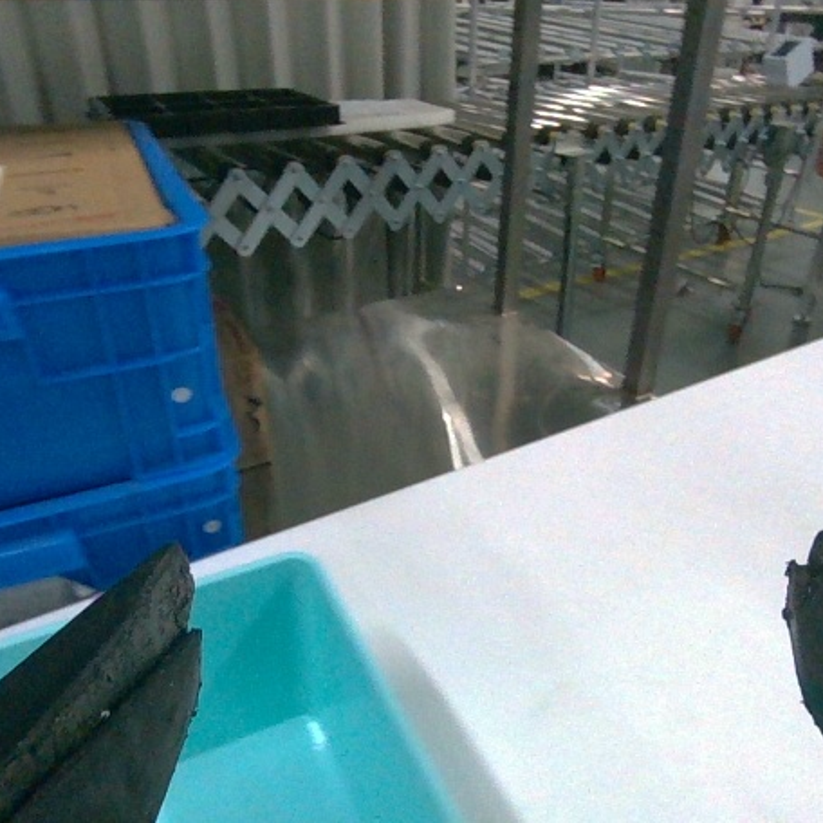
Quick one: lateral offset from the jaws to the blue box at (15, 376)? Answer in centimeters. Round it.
About 24 centimeters to the left, I think.

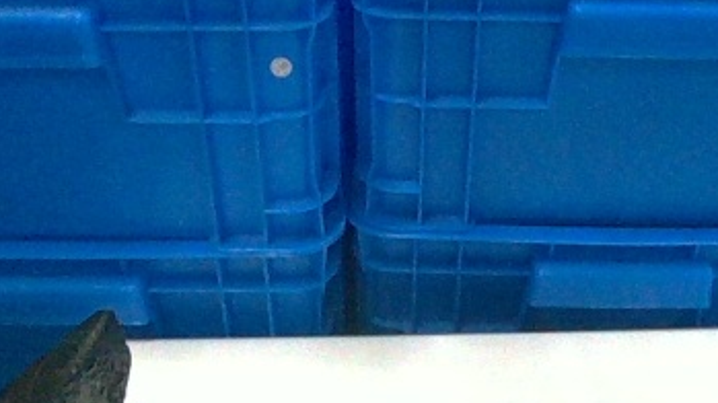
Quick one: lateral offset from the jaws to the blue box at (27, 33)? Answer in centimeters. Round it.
About 17 centimeters to the left, I think.

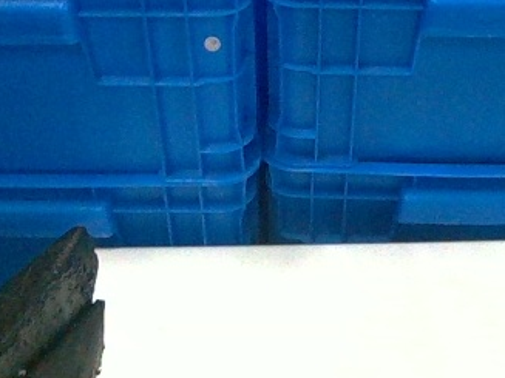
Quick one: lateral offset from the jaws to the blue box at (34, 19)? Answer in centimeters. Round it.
About 17 centimeters to the left, I think.

